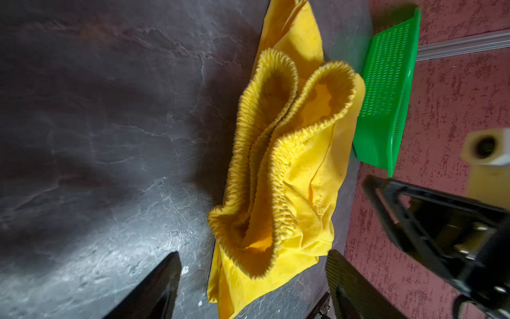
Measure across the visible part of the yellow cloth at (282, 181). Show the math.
Real size ~ 26.1 cm
Endpoints: (251, 301), (320, 39)
Size in pixels = sqrt((320 - 251)**2 + (301 - 39)**2) = 271 px
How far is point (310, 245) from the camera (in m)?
0.18
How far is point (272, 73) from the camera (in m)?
0.15
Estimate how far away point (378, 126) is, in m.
0.40
